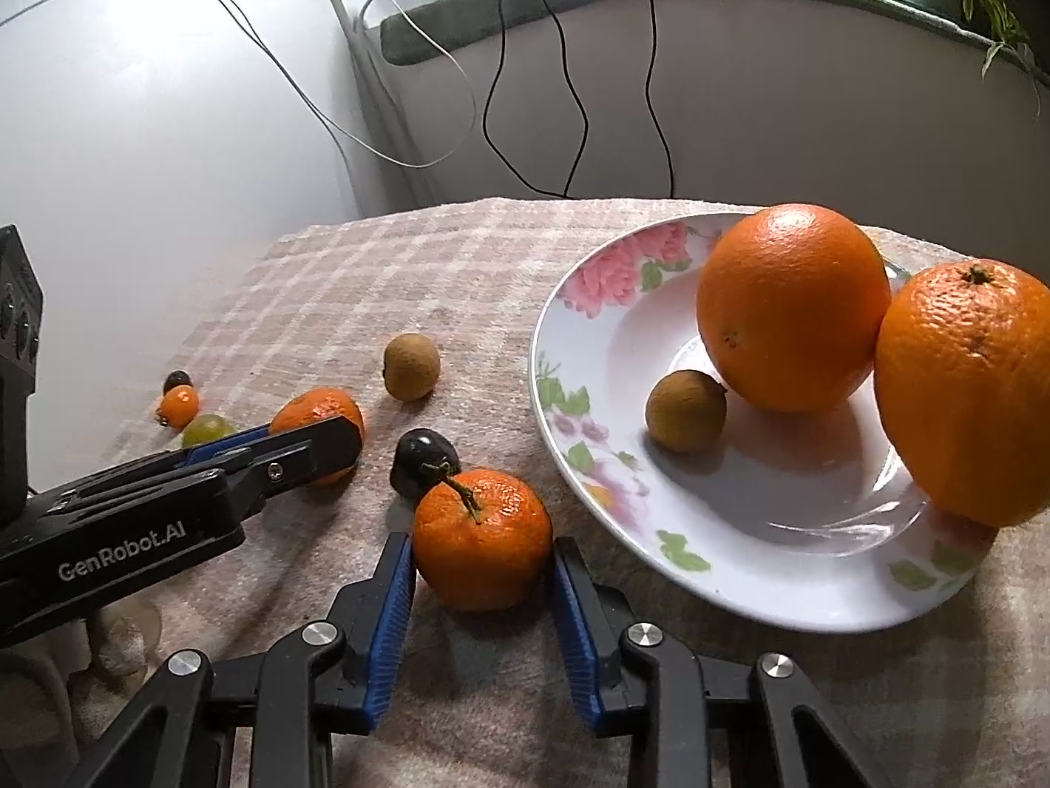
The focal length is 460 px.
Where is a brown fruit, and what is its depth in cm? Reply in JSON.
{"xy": [409, 357], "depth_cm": 18.2}
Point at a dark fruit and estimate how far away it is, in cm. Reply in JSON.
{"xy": [426, 457], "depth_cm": 14.9}
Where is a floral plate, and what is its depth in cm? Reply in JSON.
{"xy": [804, 524], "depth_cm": 10.6}
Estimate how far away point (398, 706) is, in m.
0.112
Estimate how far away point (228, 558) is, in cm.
16.5
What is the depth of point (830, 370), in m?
0.095
